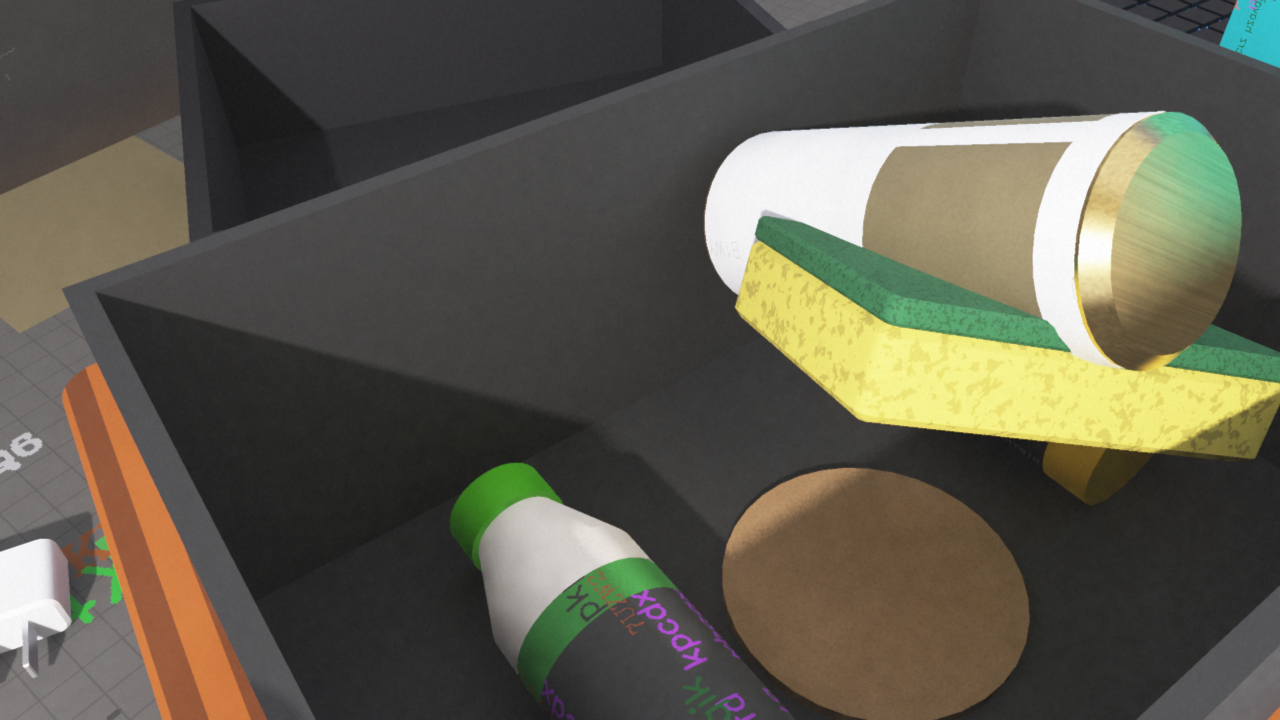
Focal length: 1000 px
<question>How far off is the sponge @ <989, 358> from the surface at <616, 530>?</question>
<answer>approx. 10.7 cm</answer>
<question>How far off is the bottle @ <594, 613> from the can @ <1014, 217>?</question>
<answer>approx. 12.9 cm</answer>
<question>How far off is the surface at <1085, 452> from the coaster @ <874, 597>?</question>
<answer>approx. 7.5 cm</answer>
